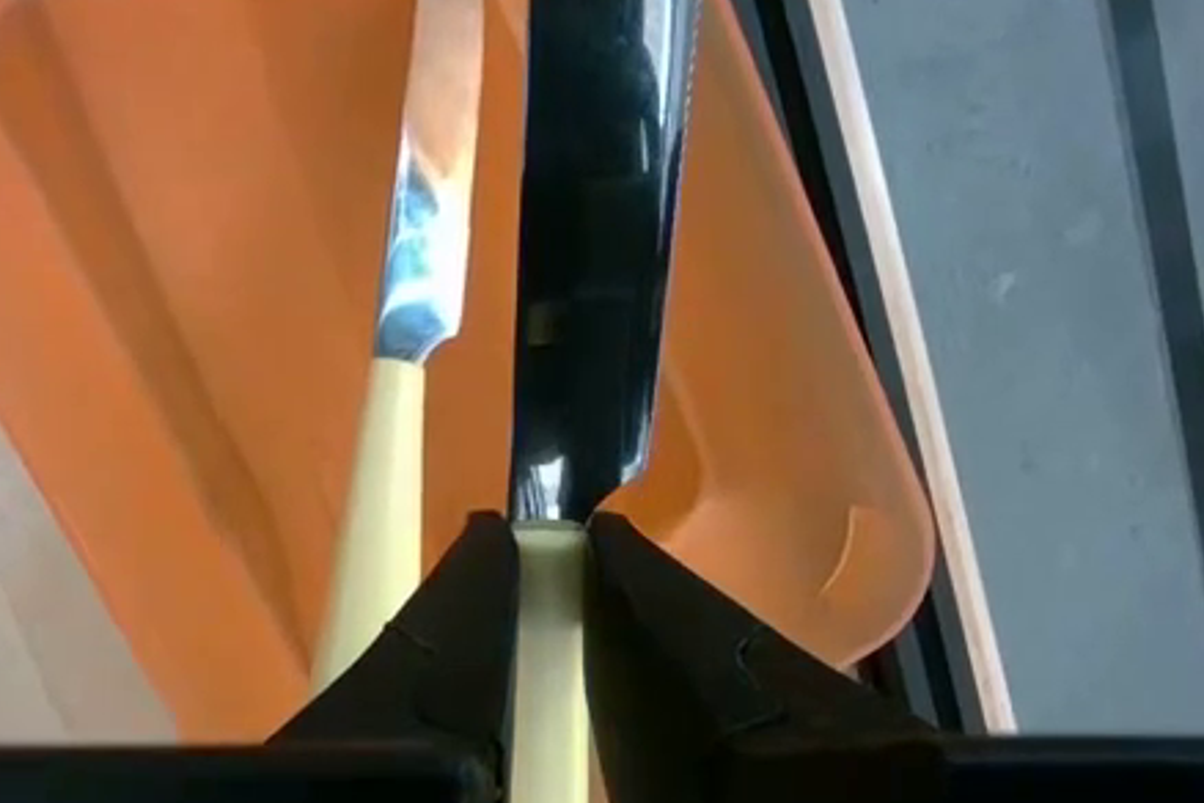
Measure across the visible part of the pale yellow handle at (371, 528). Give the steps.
True size ≈ 1.3 cm
Endpoints: (341, 523), (419, 537)
Apparent size = √((419 - 341)² + (537 - 523)²) = 79 px
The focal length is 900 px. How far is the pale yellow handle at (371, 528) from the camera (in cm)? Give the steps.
Depth = focal length × true size / apparent size = 900 × 1.3 / 79 = 14.8 cm
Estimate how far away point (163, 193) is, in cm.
19.0
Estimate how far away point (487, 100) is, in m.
0.20
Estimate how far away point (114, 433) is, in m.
0.19
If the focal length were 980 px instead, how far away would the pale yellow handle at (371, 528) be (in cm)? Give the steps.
Depth = focal length × true size / apparent size = 980 × 1.3 / 79 = 16.1 cm
